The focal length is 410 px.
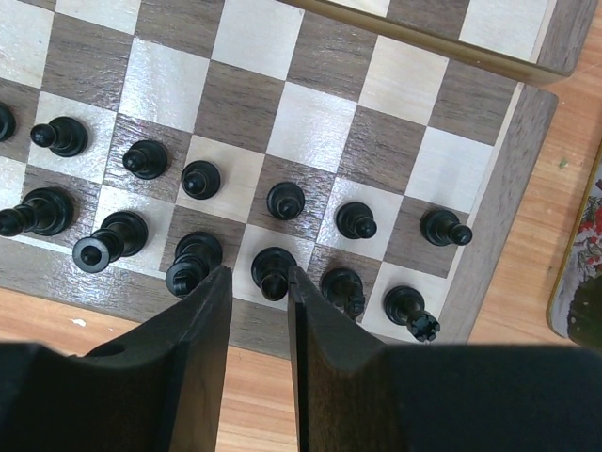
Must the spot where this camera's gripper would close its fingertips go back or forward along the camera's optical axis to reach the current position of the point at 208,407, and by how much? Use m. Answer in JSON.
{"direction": "back", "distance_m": 0.053}

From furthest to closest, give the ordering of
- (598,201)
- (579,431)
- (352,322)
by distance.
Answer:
(598,201), (352,322), (579,431)

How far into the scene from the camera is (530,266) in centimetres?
21.5

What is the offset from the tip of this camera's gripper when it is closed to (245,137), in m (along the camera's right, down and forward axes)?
(-0.007, -0.054, 0.015)

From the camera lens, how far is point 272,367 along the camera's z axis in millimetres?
209

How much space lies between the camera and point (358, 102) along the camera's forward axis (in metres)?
0.165

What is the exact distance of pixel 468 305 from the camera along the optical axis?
0.187 metres

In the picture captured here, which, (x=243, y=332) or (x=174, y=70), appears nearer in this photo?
(x=174, y=70)

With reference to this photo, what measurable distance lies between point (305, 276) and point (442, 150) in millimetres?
86

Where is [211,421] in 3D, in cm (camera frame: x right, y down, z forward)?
(-2.3, 4.9, 10.0)

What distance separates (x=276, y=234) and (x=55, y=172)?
9.3 centimetres

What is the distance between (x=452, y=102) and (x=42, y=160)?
169 mm

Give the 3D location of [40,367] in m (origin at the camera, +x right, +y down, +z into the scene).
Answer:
(-0.023, 0.012, 0.033)

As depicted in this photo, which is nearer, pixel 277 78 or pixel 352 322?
pixel 352 322

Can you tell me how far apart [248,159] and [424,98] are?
0.249 ft

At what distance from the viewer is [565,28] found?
168 millimetres

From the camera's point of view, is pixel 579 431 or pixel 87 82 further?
pixel 87 82

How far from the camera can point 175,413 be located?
0.211 feet

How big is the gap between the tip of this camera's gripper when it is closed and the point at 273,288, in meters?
0.012

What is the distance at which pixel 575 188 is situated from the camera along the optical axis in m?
0.210

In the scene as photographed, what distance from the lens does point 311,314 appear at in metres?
0.097

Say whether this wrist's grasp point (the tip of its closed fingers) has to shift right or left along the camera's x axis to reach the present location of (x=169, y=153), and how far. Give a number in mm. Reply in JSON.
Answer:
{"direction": "left", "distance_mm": 38}

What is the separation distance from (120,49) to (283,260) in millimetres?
105

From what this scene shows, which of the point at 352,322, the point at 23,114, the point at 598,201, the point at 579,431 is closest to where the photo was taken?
the point at 579,431

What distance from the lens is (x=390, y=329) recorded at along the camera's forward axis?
185 millimetres

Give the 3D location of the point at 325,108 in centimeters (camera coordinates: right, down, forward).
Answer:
(1.0, -4.7, 16.4)

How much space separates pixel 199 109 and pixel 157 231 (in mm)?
53
